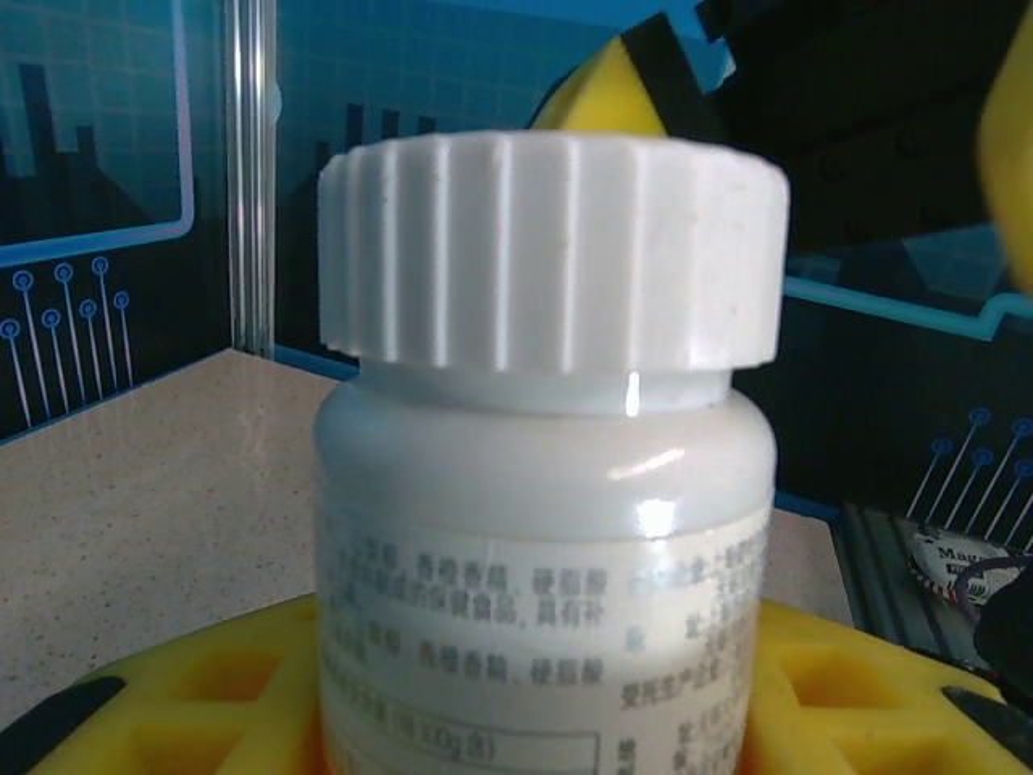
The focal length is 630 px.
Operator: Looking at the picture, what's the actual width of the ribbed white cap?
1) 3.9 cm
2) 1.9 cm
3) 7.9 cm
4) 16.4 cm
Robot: 2)
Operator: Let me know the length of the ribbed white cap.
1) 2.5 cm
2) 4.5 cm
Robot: 2)
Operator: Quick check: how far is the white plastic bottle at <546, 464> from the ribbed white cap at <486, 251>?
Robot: 1.8 cm
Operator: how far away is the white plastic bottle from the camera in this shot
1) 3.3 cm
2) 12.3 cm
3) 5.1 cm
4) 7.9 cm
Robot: 3)
